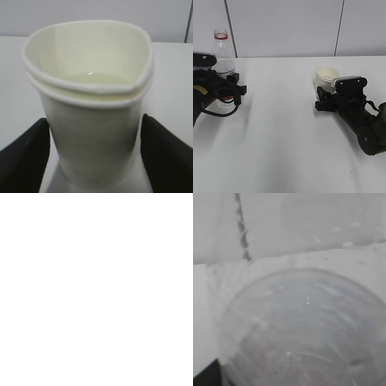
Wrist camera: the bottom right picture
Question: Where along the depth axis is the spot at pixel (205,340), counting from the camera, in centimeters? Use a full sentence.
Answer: From the viewpoint of this photo, the spot at pixel (205,340) is 24.7 centimeters away.

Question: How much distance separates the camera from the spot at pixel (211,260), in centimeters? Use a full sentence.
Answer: The spot at pixel (211,260) has a depth from the camera of 33.6 centimeters.

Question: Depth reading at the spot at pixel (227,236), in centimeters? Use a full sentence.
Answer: The estimated depth of the spot at pixel (227,236) from the camera is 32.9 centimeters.

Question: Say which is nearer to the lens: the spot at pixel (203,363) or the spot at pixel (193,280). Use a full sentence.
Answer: Looking at the spot at pixel (203,363) and the spot at pixel (193,280), what sits nearer the lens is the spot at pixel (203,363).

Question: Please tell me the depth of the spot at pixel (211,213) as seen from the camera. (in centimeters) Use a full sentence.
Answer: The spot at pixel (211,213) lies at roughly 31.5 centimeters from the camera.

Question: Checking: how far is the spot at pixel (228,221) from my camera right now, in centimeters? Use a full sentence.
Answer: The camera's distance to the spot at pixel (228,221) comes out to 32.0 centimeters.

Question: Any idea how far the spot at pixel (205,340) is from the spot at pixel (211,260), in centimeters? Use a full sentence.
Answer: The actual distance between the spot at pixel (205,340) and the spot at pixel (211,260) is close to 12.4 centimeters.

